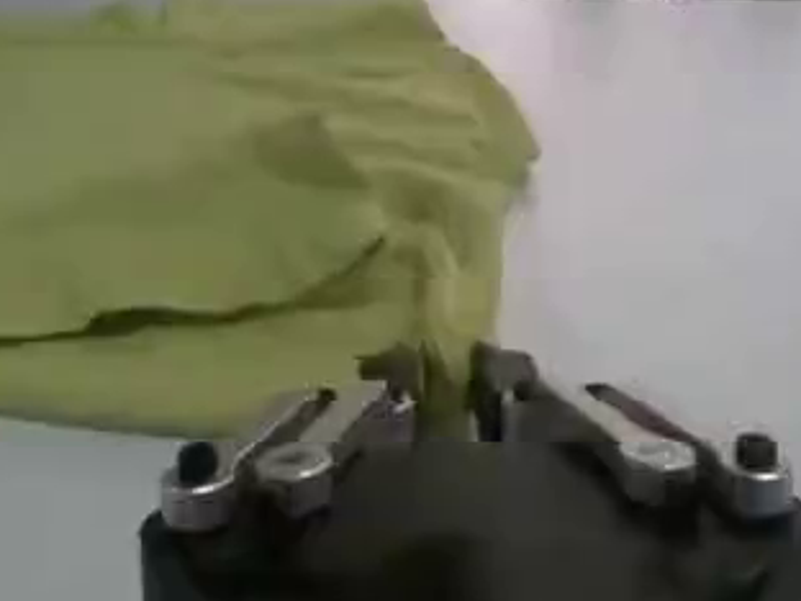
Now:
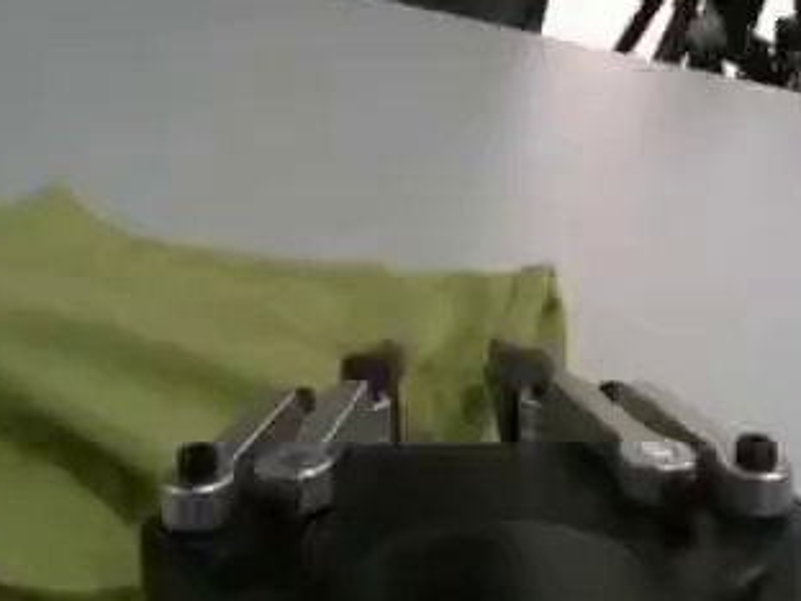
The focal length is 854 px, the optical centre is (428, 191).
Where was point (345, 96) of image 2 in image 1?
[118, 91]
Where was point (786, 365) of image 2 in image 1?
[545, 282]
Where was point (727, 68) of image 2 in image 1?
out of view
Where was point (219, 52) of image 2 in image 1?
out of view
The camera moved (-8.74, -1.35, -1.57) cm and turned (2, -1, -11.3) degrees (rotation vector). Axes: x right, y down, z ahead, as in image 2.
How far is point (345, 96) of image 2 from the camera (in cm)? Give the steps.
Same point in image 1: (118, 91)
Lens distortion: small
With the camera's turn undone = (118, 91) rotated by (-2, 1, 11.3) degrees = (158, 65)
Shift in x = 158 - 345 = -187 px
Pixels from centre = 158 - 428 = -270 px
Depth = (focal length · move right - pixels from centre · move ahead) / shift = (854 · (-8.74) - (-270) · (-1.57)) / (-187) = (-7463.96 - 423.9) / (-187) = -7887.86 / (-187) = 42.2 cm
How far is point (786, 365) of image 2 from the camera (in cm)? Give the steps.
Same point in image 1: (545, 282)
Lens distortion: small
With the camera's turn undone = (545, 282) rotated by (-2, 1, 11.3) degrees = (538, 335)
Shift in x = 538 - 786 = -248 px
Pixels from centre = 538 - 428 = 110 px
Depth = (focal length · move right - pixels from centre · move ahead) / shift = (854 · (-8.74) - 110 · (-1.57)) / (-248) = (-7463.96 - (-172.7)) / (-248) = -7291.26 / (-248) = 29.4 cm
